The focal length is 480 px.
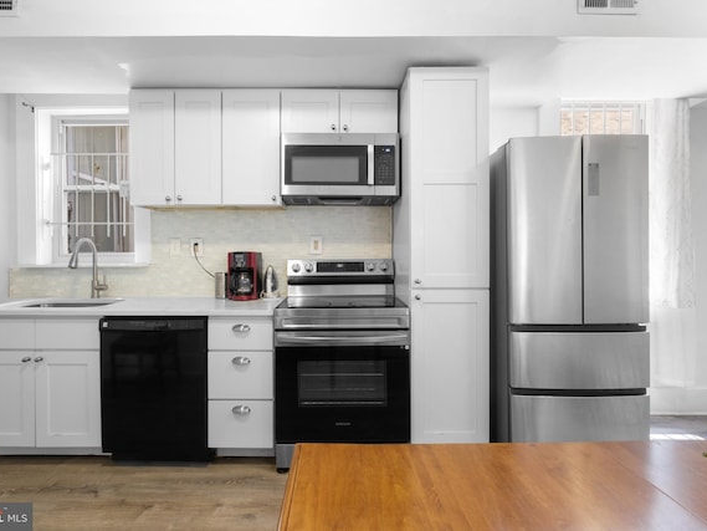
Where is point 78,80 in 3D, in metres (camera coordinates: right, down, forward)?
(-1.68, -1.13, 2.93)

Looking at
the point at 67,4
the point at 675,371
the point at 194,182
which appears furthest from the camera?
the point at 675,371

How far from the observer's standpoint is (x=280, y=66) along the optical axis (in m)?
2.70

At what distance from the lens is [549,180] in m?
2.52

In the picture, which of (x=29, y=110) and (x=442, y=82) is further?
(x=29, y=110)

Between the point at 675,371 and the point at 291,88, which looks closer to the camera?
the point at 291,88

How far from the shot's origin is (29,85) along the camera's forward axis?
9.85ft

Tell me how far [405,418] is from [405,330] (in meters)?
0.48

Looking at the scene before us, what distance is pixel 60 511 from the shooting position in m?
2.23

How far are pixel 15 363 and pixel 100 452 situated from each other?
2.27 ft

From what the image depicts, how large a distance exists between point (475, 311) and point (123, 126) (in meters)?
2.78

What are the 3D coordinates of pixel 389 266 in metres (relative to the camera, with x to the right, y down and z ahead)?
(0.25, 0.01, 3.33)

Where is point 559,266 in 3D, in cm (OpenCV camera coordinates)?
(107, 1, 253)

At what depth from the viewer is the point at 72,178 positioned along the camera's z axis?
3.49 metres

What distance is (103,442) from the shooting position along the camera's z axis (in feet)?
8.79

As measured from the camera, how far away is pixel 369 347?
2649 millimetres

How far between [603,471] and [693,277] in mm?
3169

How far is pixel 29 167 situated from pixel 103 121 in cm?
60

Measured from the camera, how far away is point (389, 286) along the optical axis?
3326 millimetres

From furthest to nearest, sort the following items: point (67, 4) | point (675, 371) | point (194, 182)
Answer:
point (675, 371) > point (194, 182) > point (67, 4)

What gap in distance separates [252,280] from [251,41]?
1.46 metres

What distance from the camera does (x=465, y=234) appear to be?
2698 mm
